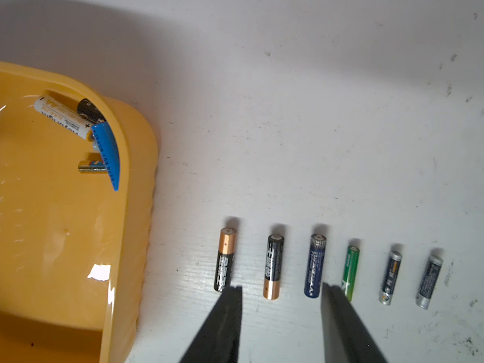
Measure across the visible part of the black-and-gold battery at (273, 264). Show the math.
Actual size ≈ 5.1 cm
Edge pixels: (270, 299), (276, 234)
Apparent size = √((276 − 270)² + (299 − 234)²) = 65 px
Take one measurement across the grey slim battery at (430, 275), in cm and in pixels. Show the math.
Actual size ≈ 4.3 cm
Edge pixels: (420, 306), (437, 256)
Apparent size = √((437 − 420)² + (306 − 256)²) = 53 px
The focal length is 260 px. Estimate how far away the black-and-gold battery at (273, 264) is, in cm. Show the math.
Depth = focal length × actual size ÷ apparent size = 260 × 5.1 ÷ 65 = 20.4 cm
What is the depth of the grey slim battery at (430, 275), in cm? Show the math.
Depth = focal length × actual size ÷ apparent size = 260 × 4.3 ÷ 53 = 21.1 cm
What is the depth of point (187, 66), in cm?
21.4
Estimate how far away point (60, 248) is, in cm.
22.6
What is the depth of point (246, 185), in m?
0.223
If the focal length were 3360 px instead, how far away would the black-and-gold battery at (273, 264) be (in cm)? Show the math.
Depth = focal length × actual size ÷ apparent size = 3360 × 5.1 ÷ 65 = 263.6 cm
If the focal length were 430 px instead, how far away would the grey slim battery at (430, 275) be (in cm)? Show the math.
Depth = focal length × actual size ÷ apparent size = 430 × 4.3 ÷ 53 = 34.9 cm
